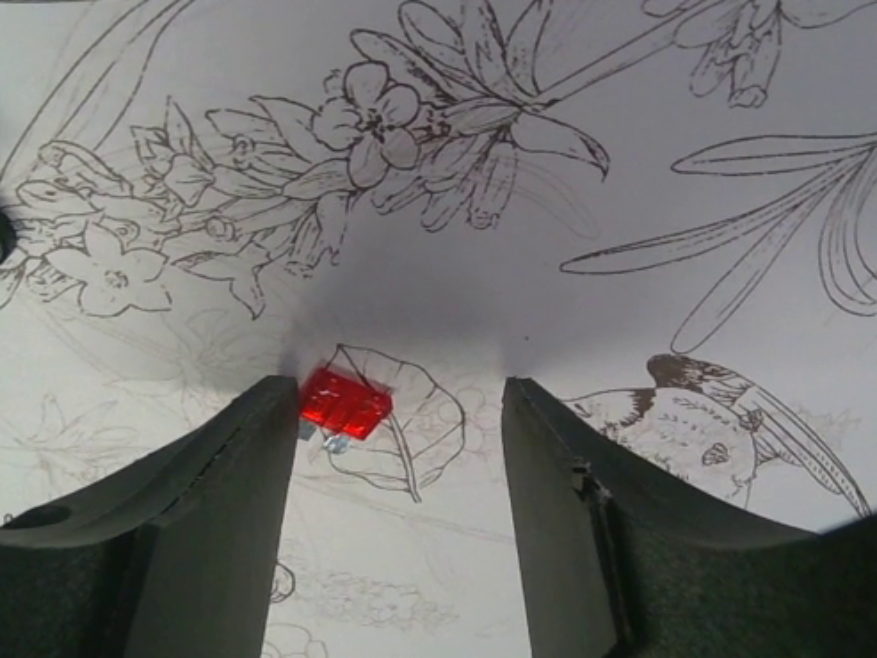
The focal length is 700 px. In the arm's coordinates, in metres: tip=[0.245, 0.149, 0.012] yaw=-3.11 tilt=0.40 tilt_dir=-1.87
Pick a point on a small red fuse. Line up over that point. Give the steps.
Small red fuse: at (345, 406)
Going straight down, the gripper lands at: (380, 376)
Gap right in the picture ~ -0.008 m
Gap up in the picture ~ -0.005 m
Picture right, in the arm's axes = (cos(yaw), sin(yaw)) = (cos(-3.11), sin(-3.11)) = (-1.000, -0.032)
Picture up, in the arm's axes = (-sin(yaw), cos(yaw)) = (0.032, -1.000)
Move = gap right * picture right + gap up * picture up = -0.008 * (-1.000, -0.032) + (-0.005) * (0.032, -1.000) = (0.008, 0.005) m
Target = tip + move = (0.245, 0.149) + (0.008, 0.005) = (0.253, 0.154) m
Distance to move = sqrt(0.008**2 + 0.005**2) = 0.009 m
Lined up to begin with (within 0.02 m)? 0.009 < 0.02, so yes
